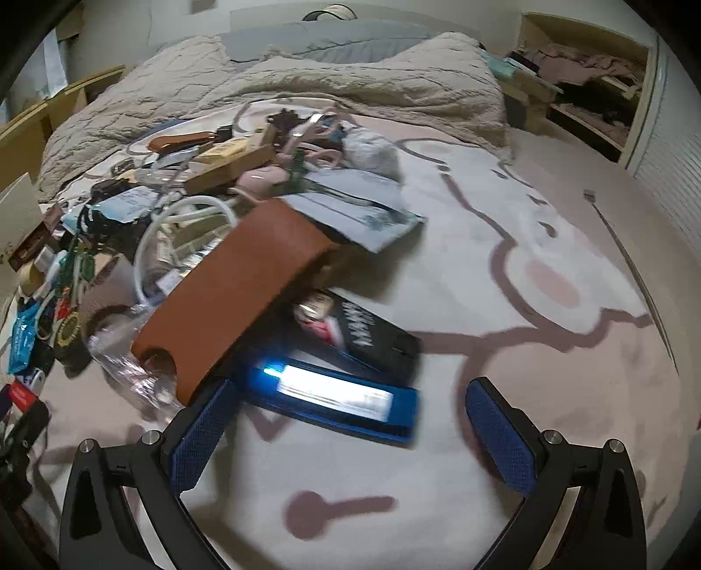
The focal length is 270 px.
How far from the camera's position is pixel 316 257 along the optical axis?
0.395 feet

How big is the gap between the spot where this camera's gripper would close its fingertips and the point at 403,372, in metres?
0.026

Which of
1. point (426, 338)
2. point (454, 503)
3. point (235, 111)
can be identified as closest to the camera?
point (454, 503)

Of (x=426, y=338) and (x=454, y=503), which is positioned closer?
(x=454, y=503)

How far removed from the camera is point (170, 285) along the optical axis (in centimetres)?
11.8

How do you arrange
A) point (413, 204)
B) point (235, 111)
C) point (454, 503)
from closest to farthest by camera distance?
1. point (454, 503)
2. point (413, 204)
3. point (235, 111)

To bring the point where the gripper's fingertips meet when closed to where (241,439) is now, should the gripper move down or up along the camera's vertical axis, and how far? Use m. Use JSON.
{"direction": "down", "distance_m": 0.023}

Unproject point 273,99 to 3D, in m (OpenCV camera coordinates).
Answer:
(-0.143, -0.365, 0.373)

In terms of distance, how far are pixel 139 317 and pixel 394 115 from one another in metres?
0.448

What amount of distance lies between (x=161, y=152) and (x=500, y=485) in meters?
0.449

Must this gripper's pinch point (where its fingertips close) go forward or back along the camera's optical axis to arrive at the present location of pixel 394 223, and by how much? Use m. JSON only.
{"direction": "forward", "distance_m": 0.034}

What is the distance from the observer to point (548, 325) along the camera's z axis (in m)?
0.133

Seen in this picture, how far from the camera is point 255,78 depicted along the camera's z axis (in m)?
0.401

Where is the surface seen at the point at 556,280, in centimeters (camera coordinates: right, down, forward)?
(15.1, -1.6, 15.9)

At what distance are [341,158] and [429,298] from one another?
0.560 feet

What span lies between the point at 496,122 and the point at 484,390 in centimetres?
45.6

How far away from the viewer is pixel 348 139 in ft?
0.797

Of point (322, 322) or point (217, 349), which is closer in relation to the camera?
point (217, 349)

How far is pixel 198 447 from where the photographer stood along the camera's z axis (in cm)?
7.1

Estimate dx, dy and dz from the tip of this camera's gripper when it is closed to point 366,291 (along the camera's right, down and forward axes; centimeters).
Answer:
(0.6, -4.2, 2.0)

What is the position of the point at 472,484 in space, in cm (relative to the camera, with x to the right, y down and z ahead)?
(5.0, 7.5, 8.6)

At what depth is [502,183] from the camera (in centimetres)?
24.8

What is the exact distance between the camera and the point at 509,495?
80 mm

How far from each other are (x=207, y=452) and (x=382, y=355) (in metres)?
0.082

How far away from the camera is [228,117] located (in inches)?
14.32

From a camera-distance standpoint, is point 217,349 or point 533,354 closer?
point 217,349

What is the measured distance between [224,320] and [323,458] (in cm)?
7.1
